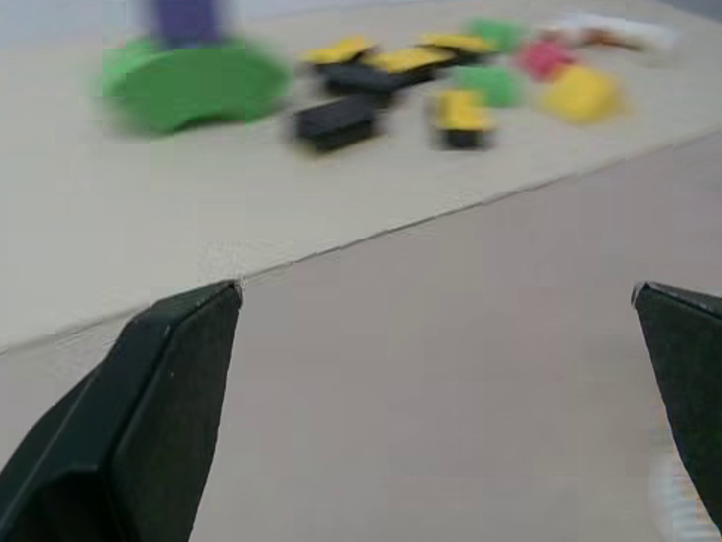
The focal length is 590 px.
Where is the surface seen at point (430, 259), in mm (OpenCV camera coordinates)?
(40, -7, 342)

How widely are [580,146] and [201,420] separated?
1.480 ft

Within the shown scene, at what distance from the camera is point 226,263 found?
32.8 cm

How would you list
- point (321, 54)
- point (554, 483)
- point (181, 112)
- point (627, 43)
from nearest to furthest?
point (554, 483), point (181, 112), point (321, 54), point (627, 43)

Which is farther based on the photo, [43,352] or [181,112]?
[181,112]

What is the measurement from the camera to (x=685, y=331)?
8.5 centimetres

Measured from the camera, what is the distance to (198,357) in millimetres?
82

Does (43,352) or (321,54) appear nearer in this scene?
(43,352)

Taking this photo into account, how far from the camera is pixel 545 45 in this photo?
0.570m

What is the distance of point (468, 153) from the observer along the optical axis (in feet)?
1.458

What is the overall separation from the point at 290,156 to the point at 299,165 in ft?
0.045

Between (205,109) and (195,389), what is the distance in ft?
1.241

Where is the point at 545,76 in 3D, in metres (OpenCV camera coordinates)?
(0.179, -0.189, 0.557)

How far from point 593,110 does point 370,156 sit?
0.214m

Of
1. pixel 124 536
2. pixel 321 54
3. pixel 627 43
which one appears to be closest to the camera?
pixel 124 536

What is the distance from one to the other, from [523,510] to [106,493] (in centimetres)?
19.0

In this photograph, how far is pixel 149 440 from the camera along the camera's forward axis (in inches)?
2.60

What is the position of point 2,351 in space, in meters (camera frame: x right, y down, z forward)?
(-0.161, 0.036, 0.269)

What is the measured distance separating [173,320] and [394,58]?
0.511 metres

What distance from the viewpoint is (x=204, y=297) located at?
0.089m

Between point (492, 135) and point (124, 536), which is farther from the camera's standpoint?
point (492, 135)

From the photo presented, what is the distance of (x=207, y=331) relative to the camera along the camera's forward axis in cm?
8.7

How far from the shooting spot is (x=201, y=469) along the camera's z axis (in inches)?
3.22
